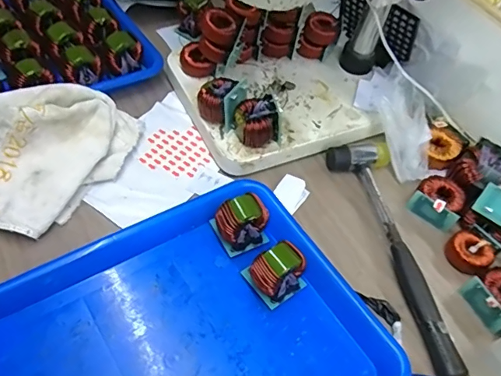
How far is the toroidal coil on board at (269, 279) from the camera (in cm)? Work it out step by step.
Endpoints: (255, 291), (302, 253)
Actual span: about 5.5 cm
Apparent span = sqrt((302 - 255)^2 + (291 - 253)^2) = 60 px
Focal length: about 450 px
Distance = focal length * actual span / apparent span = 450 * 5.5 / 60 = 41.2 cm
